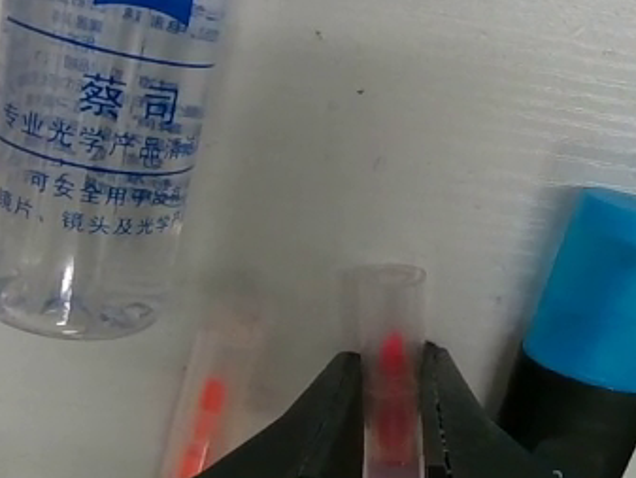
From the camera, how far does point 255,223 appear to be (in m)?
0.146

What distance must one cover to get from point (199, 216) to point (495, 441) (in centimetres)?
7.7

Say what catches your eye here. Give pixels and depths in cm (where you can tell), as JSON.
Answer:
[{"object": "blue-black highlighter", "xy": [606, 331], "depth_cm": 12.4}, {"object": "clear bottle", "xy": [99, 59]}, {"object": "thin pink pencil", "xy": [384, 359], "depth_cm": 14.6}]

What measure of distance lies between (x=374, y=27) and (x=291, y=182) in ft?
0.105

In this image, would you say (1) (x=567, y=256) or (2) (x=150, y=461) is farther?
(2) (x=150, y=461)

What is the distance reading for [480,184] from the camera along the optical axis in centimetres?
13.6

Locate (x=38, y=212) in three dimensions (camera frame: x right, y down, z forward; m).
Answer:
(-0.042, -0.004, 0.120)

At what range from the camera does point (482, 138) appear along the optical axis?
0.134m

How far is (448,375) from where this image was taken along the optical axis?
12.4 cm

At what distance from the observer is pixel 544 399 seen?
132mm

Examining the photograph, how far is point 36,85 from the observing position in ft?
0.376

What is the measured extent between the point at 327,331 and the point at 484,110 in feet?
0.174

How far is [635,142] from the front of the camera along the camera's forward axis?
12.9 cm

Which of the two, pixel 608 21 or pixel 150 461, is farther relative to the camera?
pixel 150 461

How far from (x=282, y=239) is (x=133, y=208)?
1.28 inches

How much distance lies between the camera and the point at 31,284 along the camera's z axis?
4.96 inches

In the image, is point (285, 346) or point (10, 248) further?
point (285, 346)

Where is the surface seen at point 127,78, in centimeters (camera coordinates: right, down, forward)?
(-2.7, -2.3, 11.4)
